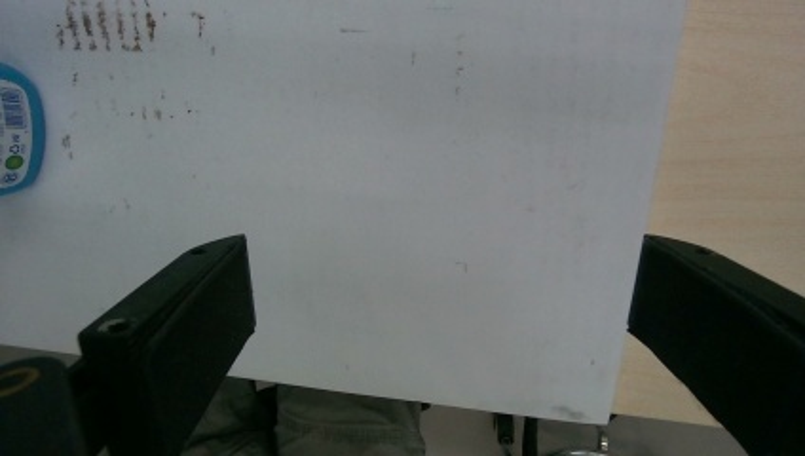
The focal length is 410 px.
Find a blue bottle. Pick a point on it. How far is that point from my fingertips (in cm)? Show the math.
Where the fingertips would meet: pixel (434, 251), depth ≈ 11.2 cm
Blue bottle: pixel (21, 101), depth ≈ 26.4 cm
Ahead = object depth − fingertip depth = 26.4 − 11.2 = 15.2 cm
Right of the fingertips ≈ -25.4 cm
Down from the fingertips ≈ -8.8 cm
Distance = √(ahead² + right² + down²) = √(15.2² + (-25.4)² + (-8.8)²) = 30.9 cm
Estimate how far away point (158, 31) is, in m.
0.257
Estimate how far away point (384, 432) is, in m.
0.433
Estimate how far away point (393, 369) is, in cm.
27.9
